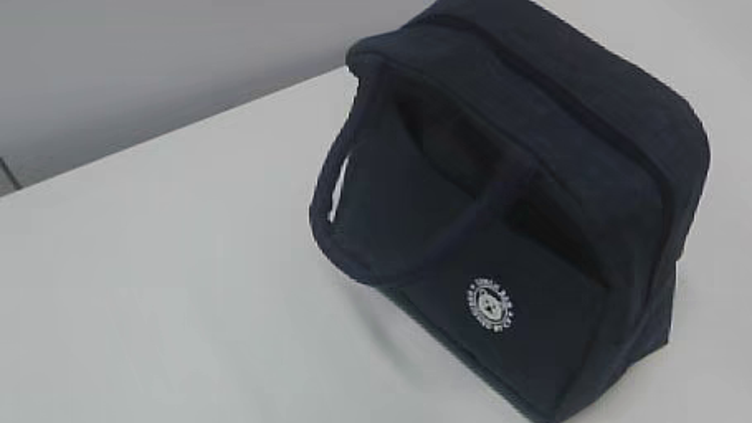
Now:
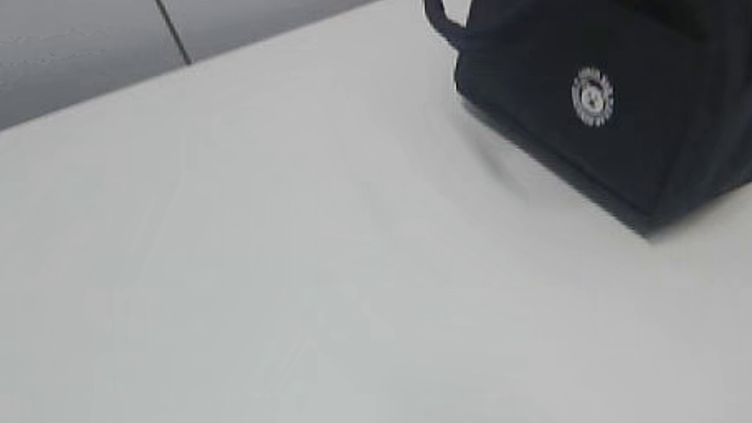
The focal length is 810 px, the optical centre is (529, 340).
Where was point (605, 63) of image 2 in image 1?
[504, 282]
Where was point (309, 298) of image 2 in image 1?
out of view
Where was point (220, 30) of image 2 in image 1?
[44, 146]
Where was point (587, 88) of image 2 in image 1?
[484, 295]
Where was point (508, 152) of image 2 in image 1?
[394, 320]
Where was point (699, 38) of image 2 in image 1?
[604, 284]
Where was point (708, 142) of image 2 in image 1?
[609, 360]
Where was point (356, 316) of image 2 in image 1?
out of view
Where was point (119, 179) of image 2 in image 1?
out of view
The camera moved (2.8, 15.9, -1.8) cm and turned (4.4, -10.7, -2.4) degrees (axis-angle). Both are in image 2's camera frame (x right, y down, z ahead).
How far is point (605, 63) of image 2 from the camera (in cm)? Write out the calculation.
Same point in image 1: (504, 282)
Lens distortion: small
With the camera's turn undone = (504, 282) rotated by (-4.4, 10.7, 2.4) degrees = (657, 346)
Disparity in y = 346 − 63 = 283 px
Pixels from centre = 346 − 340 = 6 px
Depth = (focal length × move down − pixels from centre × move ahead) ÷ disparity = (810 × 15.9 − 6 × (-1.8)) ÷ 283 = (12879 − (-10.8)) ÷ 283 = 12889.8 ÷ 283 = 45.5 cm
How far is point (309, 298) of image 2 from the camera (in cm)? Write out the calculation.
Same point in image 1: out of view, so can't triangulate
Depth ≈ 50.4 cm
